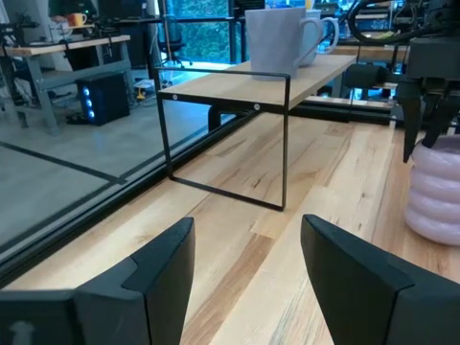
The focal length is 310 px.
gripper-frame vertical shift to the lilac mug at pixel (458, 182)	down by 5.4 cm
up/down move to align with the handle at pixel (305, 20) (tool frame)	up by 11.2 cm
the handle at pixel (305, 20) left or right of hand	right
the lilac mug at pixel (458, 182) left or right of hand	right
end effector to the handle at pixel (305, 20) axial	38.2 cm
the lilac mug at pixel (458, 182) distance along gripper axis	18.6 cm
